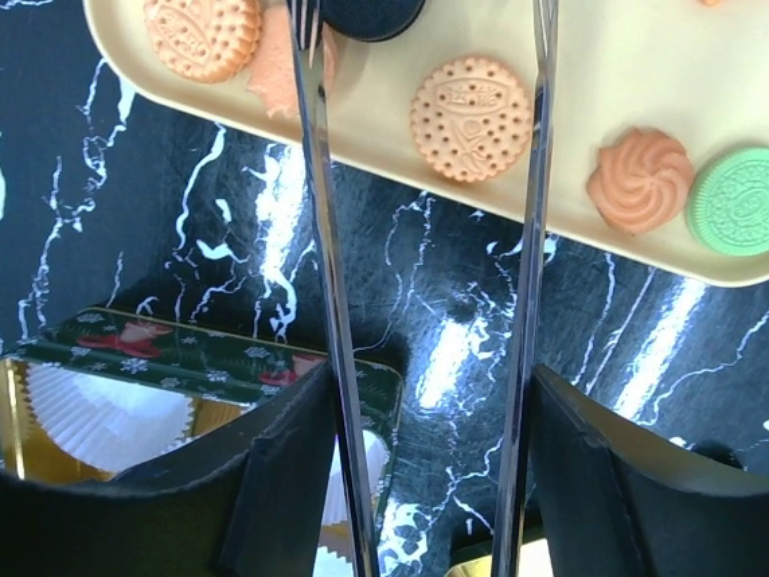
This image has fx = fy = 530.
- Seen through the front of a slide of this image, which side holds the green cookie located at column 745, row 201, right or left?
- right
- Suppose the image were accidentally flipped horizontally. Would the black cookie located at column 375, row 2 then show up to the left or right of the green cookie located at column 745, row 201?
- right
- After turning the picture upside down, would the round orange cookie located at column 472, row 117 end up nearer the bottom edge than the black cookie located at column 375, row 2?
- no
